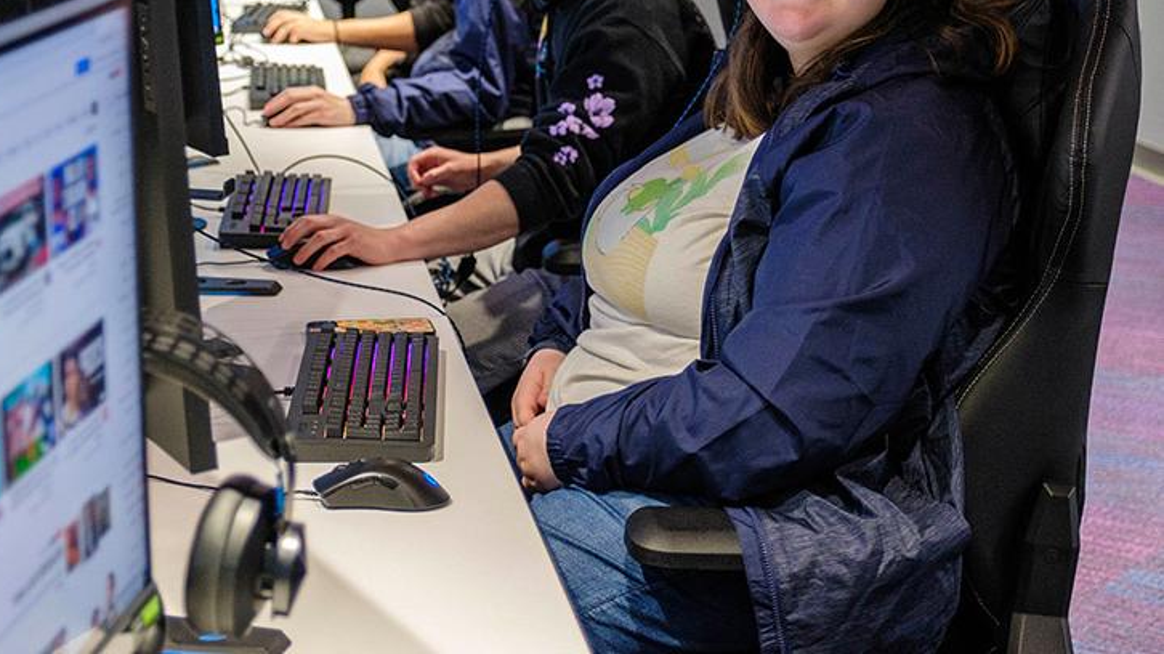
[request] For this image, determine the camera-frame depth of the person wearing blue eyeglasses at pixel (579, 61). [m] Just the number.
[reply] 3.00
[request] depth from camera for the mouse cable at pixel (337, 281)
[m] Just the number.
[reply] 2.66
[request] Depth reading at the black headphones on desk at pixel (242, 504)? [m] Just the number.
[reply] 1.69
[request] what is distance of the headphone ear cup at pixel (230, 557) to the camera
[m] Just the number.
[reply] 1.68
